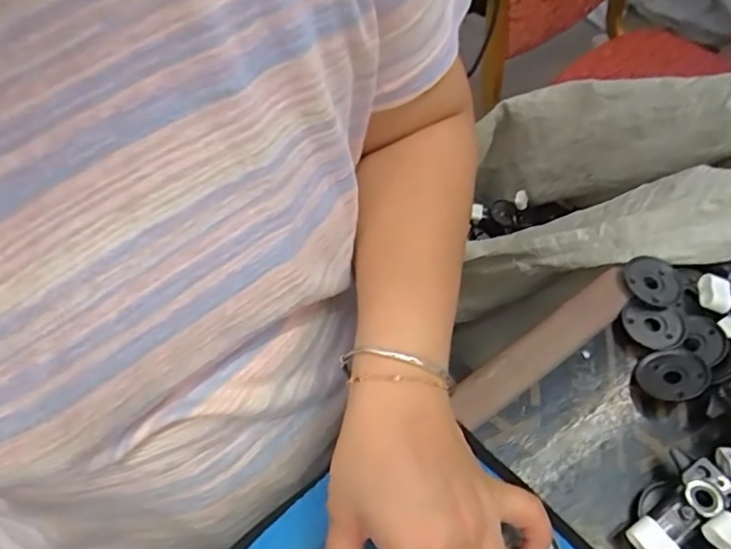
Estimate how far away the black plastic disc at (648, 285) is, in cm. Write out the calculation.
Edge pixels: (624, 282), (682, 282)
Real size ≈ 4.1 cm
Apparent size = 682 - 624 = 58 px
Focal length ≈ 560 px
Depth = focal length * real size / apparent size = 560 * 4.1 / 58 = 39.6 cm
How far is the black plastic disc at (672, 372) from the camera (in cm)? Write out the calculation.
Edge pixels: (634, 375), (711, 375)
Real size ≈ 5.1 cm
Apparent size = 711 - 634 = 77 px
Depth = focal length * real size / apparent size = 560 * 5.1 / 77 = 37.1 cm
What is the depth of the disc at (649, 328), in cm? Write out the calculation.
Edge pixels: (622, 324), (684, 324)
Real size ≈ 4.3 cm
Apparent size = 684 - 622 = 62 px
Depth = focal length * real size / apparent size = 560 * 4.3 / 62 = 38.8 cm
